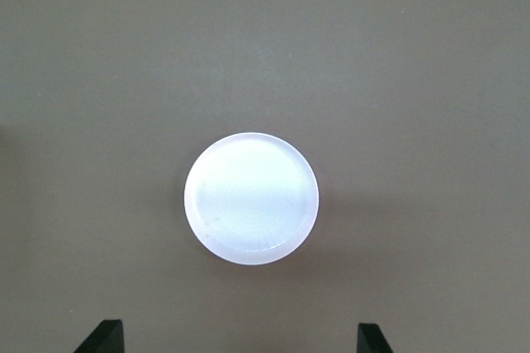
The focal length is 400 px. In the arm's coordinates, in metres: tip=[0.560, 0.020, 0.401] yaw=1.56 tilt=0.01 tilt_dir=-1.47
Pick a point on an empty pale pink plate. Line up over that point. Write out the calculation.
Empty pale pink plate: at (252, 199)
Spot straight below the gripper: (263, 197)
Error right in the image ~ -0.016 m
Error up in the image ~ -0.002 m
Image right, in the arm's axes = (cos(yaw), sin(yaw)) = (cos(1.56), sin(1.56)) = (0.011, 1.000)
Image up, in the arm's axes = (-sin(yaw), cos(yaw)) = (-1.000, 0.011)
Move = error right * image right + error up * image up = -0.016 * (0.011, 1.000) + (-0.002) * (-1.000, 0.011) = (0.002, -0.016) m
Target = tip + move = (0.560, 0.020) + (0.002, -0.016) = (0.562, 0.004) m
Length of the move = sqrt(0.002**2 + (-0.016)**2) = 0.016 m
Already lined up (within 0.02 m)? 0.016 < 0.02, so yes
